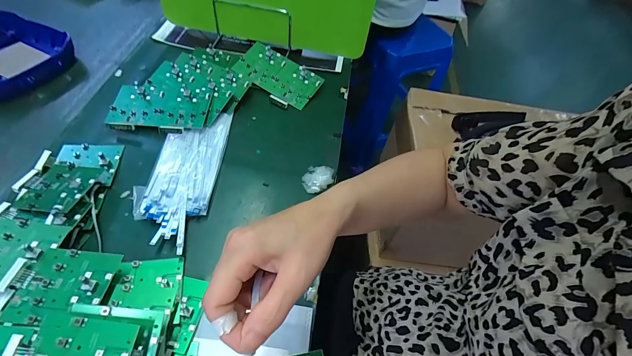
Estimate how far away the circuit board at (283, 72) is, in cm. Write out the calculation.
Opposite edges: (244, 55), (313, 95)
Real span ≈ 14.6 cm
Span in pixels = √((313 − 244)² + (95 − 55)²) = 80 px
Focal length ≈ 320 px
Depth = focal length × real span ÷ span in pixels = 320 × 14.6 ÷ 80 = 58.4 cm
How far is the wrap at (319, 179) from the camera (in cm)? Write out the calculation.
Opposite edges: (301, 179), (334, 179)
Real span ≈ 4.6 cm
Span in pixels = 334 − 301 = 33 px
Depth = focal length × real span ÷ span in pixels = 320 × 4.6 ÷ 33 = 44.6 cm
